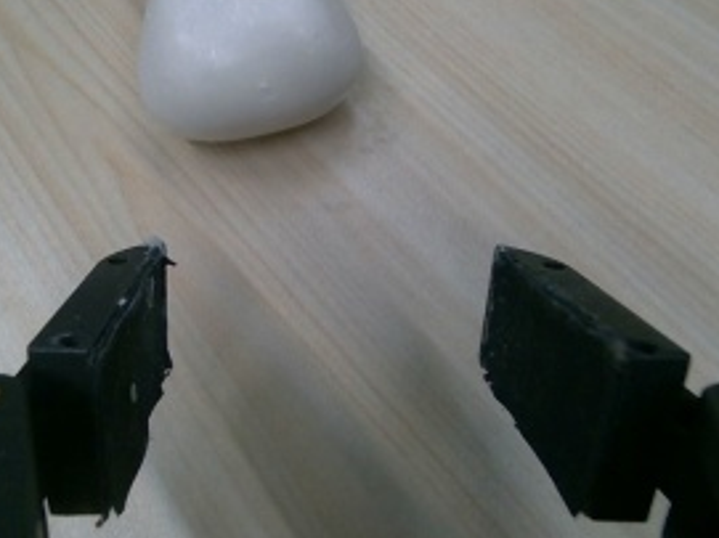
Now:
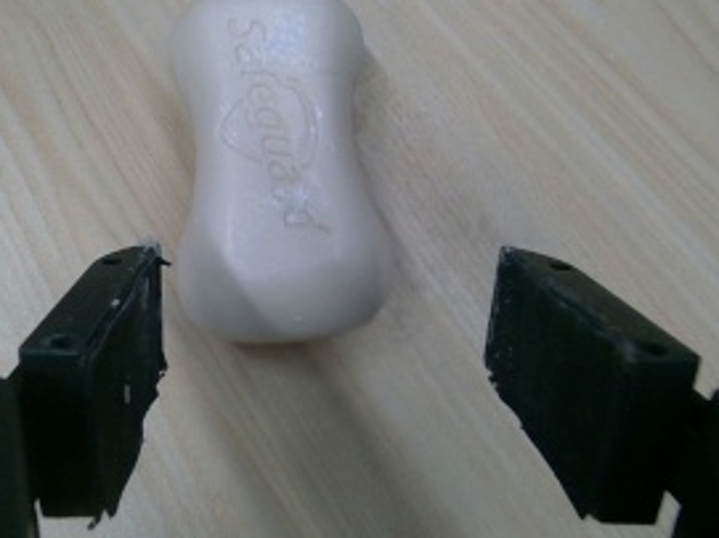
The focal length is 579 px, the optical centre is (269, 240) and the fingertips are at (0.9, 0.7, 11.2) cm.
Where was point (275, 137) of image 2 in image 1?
out of view
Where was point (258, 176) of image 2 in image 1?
out of view
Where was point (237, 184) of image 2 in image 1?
out of view
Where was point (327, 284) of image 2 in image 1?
[285, 40]
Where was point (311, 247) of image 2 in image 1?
[265, 8]
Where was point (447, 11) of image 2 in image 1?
out of view
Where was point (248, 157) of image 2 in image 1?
out of view
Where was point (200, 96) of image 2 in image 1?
out of view
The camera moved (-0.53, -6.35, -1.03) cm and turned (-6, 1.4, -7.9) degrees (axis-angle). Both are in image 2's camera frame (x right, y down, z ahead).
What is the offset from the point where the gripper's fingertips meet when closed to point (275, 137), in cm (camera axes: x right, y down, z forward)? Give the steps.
Match in image 1: out of view, so can't triangulate
Depth: about 13.3 cm
Right of the camera = (x - centre x) * depth / focal length = (275 - 269) * 13.3 / 579 = 0.1 cm
Down from the camera = (y - centre y) * depth / focal length = (137 - 240) * 13.3 / 579 = -2.4 cm
From the fingertips = (right, down, depth) - fingertips = (0.1, -2.4, 13.3) - (0.9, 0.7, 11.2) = (-0.8, -3.1, 2.1) cm
Between the fingers? no
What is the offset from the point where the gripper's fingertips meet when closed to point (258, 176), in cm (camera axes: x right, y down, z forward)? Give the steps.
Match in image 1: out of view, so can't triangulate
Depth: about 13.1 cm
Right of the camera = (x - centre x) * depth / focal length = (258 - 269) * 13.1 / 579 = -0.2 cm
Down from the camera = (y - centre y) * depth / focal length = (176 - 240) * 13.1 / 579 = -1.4 cm
From the fingertips = (right, down, depth) - fingertips = (-0.2, -1.4, 13.1) - (0.9, 0.7, 11.2) = (-1.1, -2.1, 1.9) cm
Between the fingers? no
